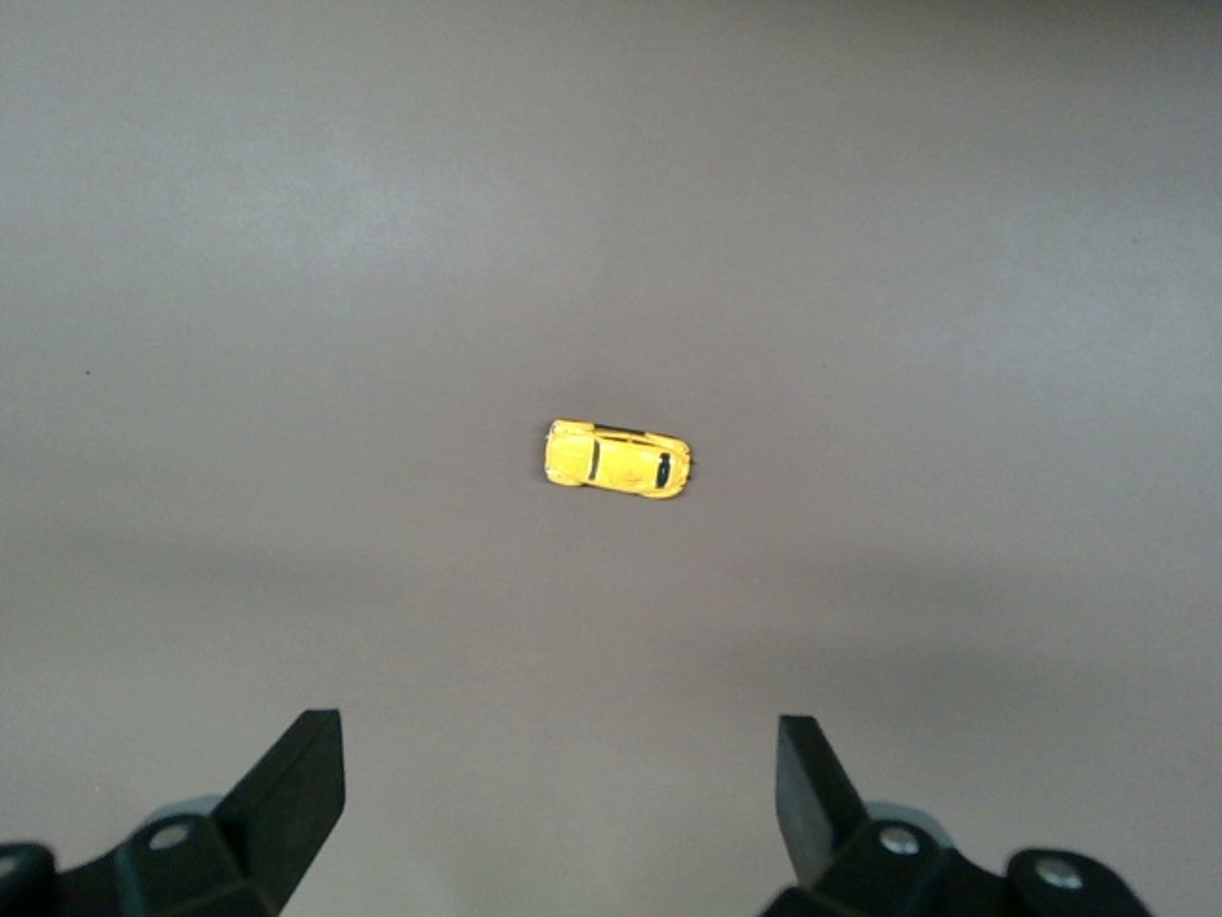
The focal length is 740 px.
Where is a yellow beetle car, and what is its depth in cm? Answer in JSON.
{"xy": [638, 463], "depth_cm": 52.2}
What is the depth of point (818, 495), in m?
0.558
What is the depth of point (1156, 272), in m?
0.525
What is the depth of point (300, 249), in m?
0.545
